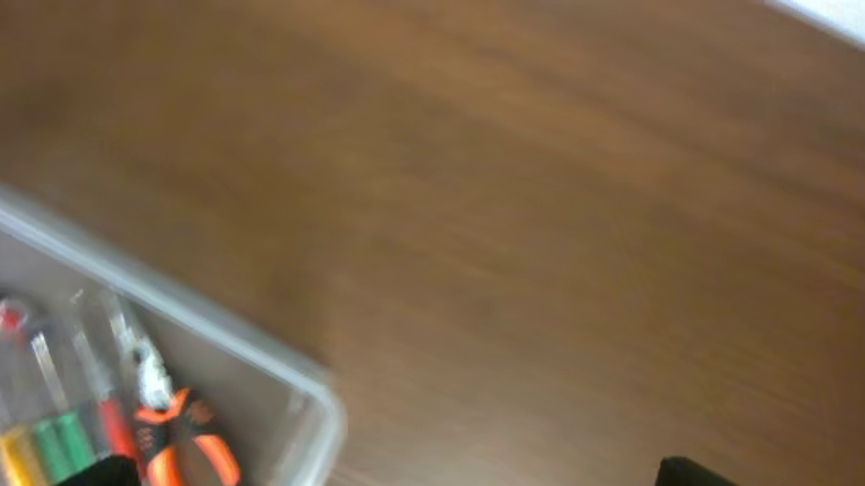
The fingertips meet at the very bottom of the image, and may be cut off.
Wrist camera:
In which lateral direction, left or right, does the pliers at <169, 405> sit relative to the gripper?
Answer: I'm going with left.
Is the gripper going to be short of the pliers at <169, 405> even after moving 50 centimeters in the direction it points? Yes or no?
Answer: no
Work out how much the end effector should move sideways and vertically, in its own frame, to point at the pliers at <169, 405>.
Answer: Move 14.1 centimeters to the left and 12.9 centimeters down.
